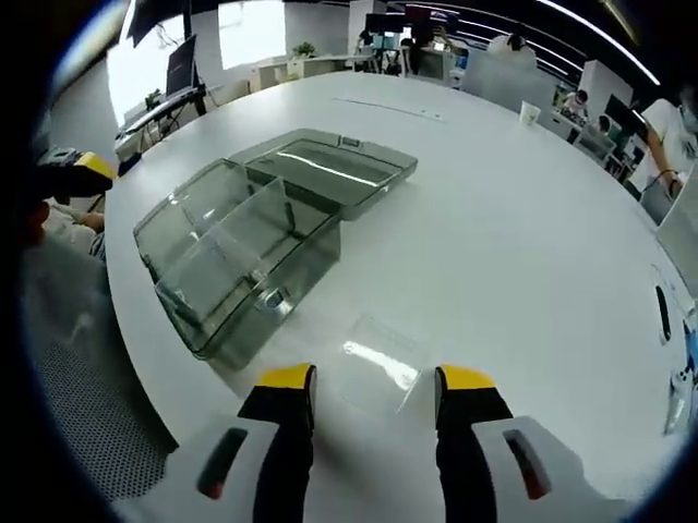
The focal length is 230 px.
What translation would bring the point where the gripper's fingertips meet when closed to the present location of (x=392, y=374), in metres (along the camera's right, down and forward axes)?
(0.003, 0.008, -0.006)

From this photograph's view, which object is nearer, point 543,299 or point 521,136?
point 543,299

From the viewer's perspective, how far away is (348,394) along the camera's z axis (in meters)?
0.11

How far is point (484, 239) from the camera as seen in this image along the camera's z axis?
0.618 ft

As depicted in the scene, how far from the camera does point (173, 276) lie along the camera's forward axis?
98 millimetres

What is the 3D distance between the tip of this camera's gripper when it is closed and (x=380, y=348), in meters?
0.007

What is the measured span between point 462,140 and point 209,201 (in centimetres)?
38.2

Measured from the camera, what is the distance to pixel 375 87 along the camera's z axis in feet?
1.89

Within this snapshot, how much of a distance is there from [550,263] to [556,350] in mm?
92

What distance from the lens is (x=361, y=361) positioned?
126mm

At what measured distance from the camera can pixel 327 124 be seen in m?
0.34

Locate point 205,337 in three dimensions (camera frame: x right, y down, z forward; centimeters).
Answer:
(-11.1, 5.0, 12.3)

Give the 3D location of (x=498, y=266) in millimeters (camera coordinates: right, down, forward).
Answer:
(111, 2, 171)

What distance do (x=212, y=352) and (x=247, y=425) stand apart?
4.6cm

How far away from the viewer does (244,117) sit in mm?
412

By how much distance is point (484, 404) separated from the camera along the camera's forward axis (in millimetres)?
64

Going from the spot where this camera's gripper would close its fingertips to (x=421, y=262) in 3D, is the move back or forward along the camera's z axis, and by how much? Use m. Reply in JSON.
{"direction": "forward", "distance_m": 0.043}

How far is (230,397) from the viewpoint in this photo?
104 millimetres

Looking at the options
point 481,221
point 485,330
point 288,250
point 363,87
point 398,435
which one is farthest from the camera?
point 363,87

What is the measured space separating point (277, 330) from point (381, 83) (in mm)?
879

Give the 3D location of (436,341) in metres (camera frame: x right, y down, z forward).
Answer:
(0.043, 0.049, 0.134)

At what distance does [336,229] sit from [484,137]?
0.40 m

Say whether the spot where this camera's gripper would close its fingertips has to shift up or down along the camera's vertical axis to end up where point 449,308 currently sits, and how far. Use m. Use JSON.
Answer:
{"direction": "up", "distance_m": 0.025}

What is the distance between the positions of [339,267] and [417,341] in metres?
0.07

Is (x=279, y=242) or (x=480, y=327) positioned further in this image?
(x=279, y=242)

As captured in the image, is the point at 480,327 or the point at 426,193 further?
the point at 426,193

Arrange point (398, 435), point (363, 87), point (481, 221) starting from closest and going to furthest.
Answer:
point (398, 435) → point (481, 221) → point (363, 87)
